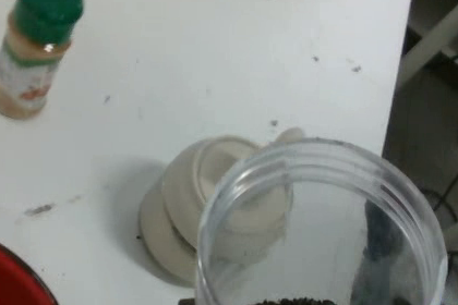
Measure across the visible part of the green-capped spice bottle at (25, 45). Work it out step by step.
Actual span ≈ 3.3 cm
Endpoints: (5, 39), (62, 57)
Span in the image = √((62 − 5)² + (57 − 39)²) = 60 px
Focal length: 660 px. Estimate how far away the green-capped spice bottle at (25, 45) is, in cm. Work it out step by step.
Depth = focal length × actual span / span in the image = 660 × 3.3 / 60 = 36.3 cm
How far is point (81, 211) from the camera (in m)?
0.430
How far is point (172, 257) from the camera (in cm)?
40.9
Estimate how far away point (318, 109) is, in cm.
57.6
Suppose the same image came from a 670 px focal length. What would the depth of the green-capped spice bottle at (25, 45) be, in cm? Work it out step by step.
Depth = focal length × actual span / span in the image = 670 × 3.3 / 60 = 36.9 cm
